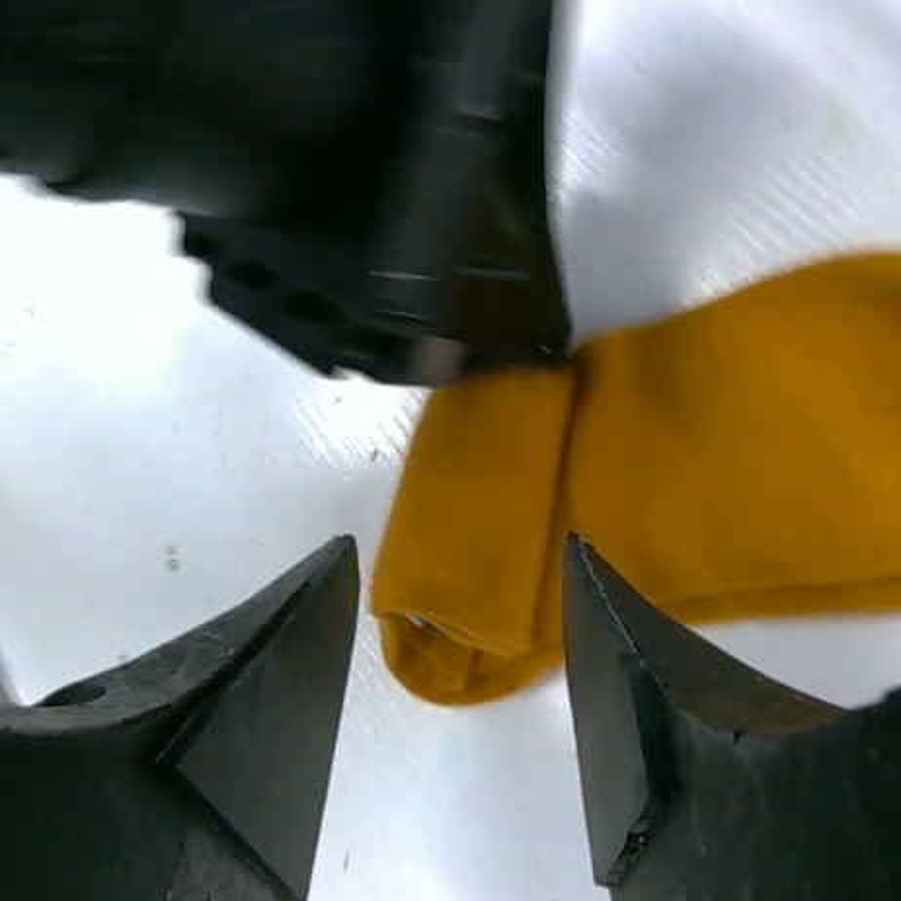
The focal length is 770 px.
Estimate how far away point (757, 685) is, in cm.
7.9
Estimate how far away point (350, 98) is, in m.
0.108
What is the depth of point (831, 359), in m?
0.192
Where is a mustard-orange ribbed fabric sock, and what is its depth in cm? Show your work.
Pixel: (855, 433)
Opposite edges: (690, 312), (752, 614)
Size in pixels = sqrt((752 - 690)^2 + (614 - 312)^2) = 308 px
Actual size ≈ 8.0 cm
Distance from the camera = focal length * actual size / size in pixels = 770 * 8.0 / 308 = 20.0 cm
